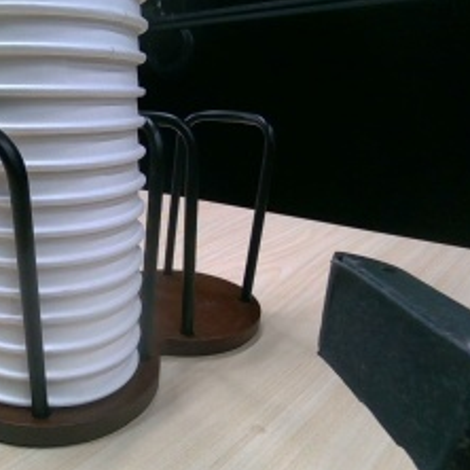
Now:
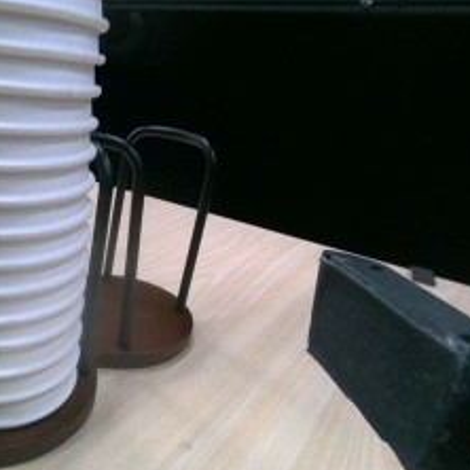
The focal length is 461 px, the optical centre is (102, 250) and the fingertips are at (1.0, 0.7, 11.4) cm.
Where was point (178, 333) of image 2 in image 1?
[245, 320]
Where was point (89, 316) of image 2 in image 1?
[148, 305]
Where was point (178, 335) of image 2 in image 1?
[246, 322]
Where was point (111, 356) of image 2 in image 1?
[174, 342]
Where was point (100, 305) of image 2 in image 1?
[160, 296]
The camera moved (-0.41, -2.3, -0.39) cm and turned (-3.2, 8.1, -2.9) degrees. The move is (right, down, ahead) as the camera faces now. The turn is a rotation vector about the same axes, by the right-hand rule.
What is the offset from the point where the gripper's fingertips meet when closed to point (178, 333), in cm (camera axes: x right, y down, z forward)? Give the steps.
Match in image 1: (245, 320)
Lens distortion: small
Corrected for the turn = (245, 320) rotated by (3.2, -8.1, 2.9) degrees = (172, 297)
Shift in y = 297 - 333 = -36 px
Pixels from centre = 297 - 250 = 47 px
Depth = (focal length * move down - pixels from centre * move ahead) / shift = (461 * (-2.3) - 47 * (-0.39)) / (-36) = (-1060.3 - (-18.33)) / (-36) = -1041.97 / (-36) = 28.9 cm
Right of the camera = (x - centre x) * depth / focal length = (178 - 102) * 28.9 / 461 = 4.8 cm
Down from the camera = (y - centre y) * depth / focal length = (333 - 250) * 28.9 / 461 = 5.2 cm
Offset = (right, down, depth) - fingertips = (4.8, 5.2, 28.9) - (1.0, 0.7, 11.4) = (3.8, 4.5, 17.5) cm
Is that point where the fingertips would close? no
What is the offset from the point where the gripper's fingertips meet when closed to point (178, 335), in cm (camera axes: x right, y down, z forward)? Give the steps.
Match in image 1: (246, 322)
Lens distortion: small
Corrected for the turn = (246, 322) rotated by (3.2, -8.1, 2.9) degrees = (173, 299)
Shift in y = 299 - 335 = -36 px
Pixels from centre = 299 - 250 = 49 px
Depth = (focal length * move down - pixels from centre * move ahead) / shift = (461 * (-2.3) - 49 * (-0.39)) / (-36) = (-1060.3 - (-19.11)) / (-36) = -1041.19 / (-36) = 28.9 cm
Right of the camera = (x - centre x) * depth / focal length = (178 - 102) * 28.9 / 461 = 4.8 cm
Down from the camera = (y - centre y) * depth / focal length = (335 - 250) * 28.9 / 461 = 5.3 cm
Offset = (right, down, depth) - fingertips = (4.8, 5.3, 28.9) - (1.0, 0.7, 11.4) = (3.8, 4.6, 17.5) cm
Is that point where the fingertips would close? no
